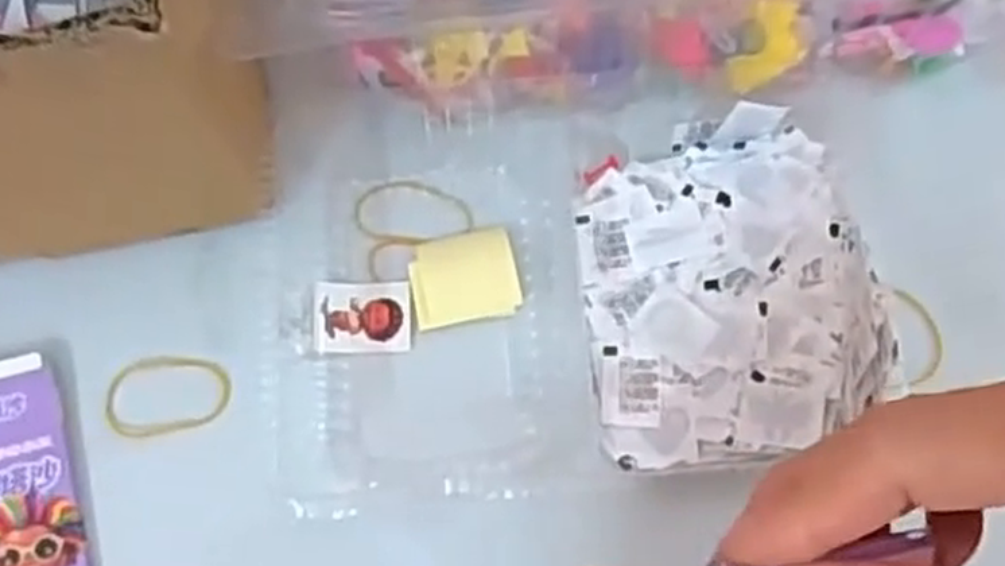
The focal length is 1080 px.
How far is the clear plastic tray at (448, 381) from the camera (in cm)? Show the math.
Opposite edges: (402, 107), (402, 497)
True size ≈ 16.4 cm
Size in the image = 497 − 107 = 390 px
Distance from the camera = focal length × true size ÷ size in the image = 1080 × 16.4 ÷ 390 = 45.4 cm
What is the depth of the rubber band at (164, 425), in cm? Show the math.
Opposite edges: (104, 406), (231, 382)
True size ≈ 5.3 cm
Size in the image = √((231 − 104)² + (406 − 382)²) = 129 px
Distance from the camera = focal length × true size ÷ size in the image = 1080 × 5.3 ÷ 129 = 44.4 cm
